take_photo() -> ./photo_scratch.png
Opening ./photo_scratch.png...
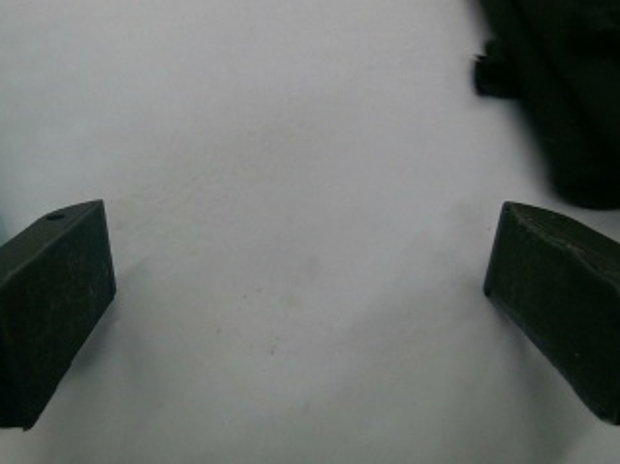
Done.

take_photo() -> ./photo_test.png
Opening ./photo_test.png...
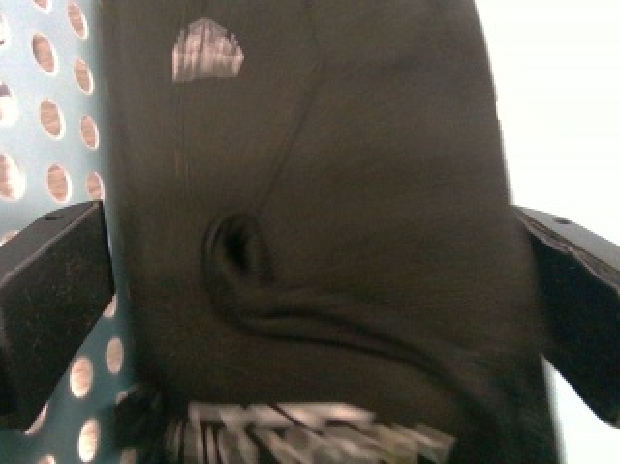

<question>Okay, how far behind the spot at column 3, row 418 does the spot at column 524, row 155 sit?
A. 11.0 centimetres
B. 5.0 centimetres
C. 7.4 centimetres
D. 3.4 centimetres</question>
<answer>C. 7.4 centimetres</answer>
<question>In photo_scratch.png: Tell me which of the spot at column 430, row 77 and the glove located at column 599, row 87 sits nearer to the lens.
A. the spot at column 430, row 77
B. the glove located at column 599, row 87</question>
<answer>B. the glove located at column 599, row 87</answer>
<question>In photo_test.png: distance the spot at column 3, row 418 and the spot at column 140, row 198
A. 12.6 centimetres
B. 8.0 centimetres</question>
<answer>B. 8.0 centimetres</answer>
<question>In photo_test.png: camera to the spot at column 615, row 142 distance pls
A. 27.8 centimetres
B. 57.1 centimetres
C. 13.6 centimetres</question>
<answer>C. 13.6 centimetres</answer>
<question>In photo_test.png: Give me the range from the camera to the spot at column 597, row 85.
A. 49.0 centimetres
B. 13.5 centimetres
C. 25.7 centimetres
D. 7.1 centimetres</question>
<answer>B. 13.5 centimetres</answer>
